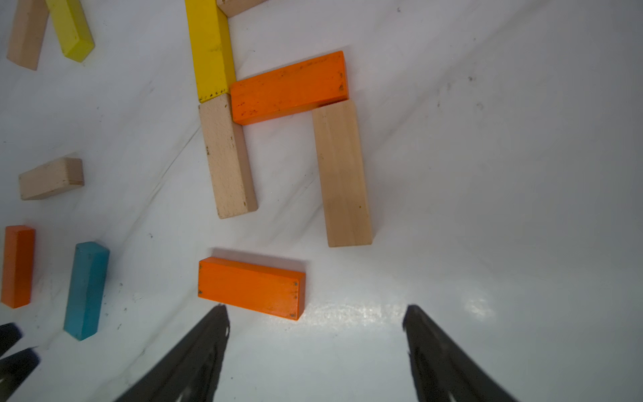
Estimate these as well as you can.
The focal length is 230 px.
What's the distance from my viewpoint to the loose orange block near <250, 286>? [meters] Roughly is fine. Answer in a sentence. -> I'd say 0.17 metres.
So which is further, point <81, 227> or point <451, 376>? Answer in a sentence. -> Point <81, 227> is the farther one.
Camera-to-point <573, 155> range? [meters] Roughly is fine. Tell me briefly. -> About 0.13 metres.
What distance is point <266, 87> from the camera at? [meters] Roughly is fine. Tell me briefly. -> Maybe 0.17 metres.
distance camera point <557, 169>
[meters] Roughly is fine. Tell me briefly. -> Roughly 0.13 metres from the viewpoint.
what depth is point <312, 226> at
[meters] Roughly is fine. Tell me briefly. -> Somewhere near 0.17 metres.
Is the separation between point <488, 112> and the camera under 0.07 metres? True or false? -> False.
